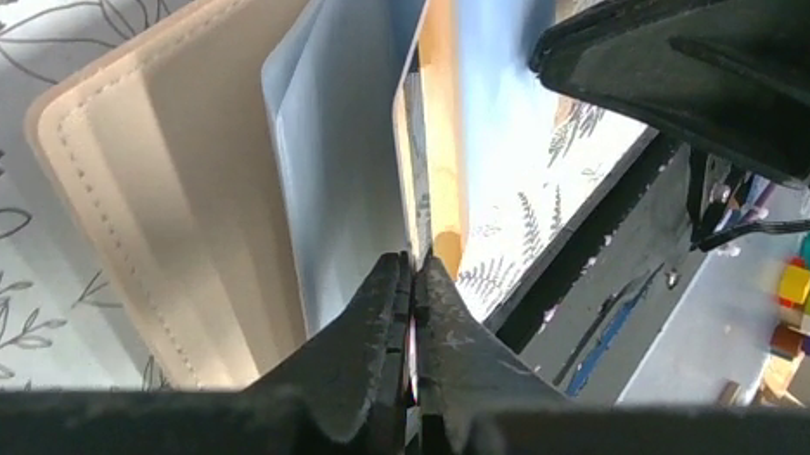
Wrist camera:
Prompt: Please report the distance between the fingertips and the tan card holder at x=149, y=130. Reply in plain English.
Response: The separation between the fingertips and the tan card holder at x=149, y=130 measures 0.058 m.

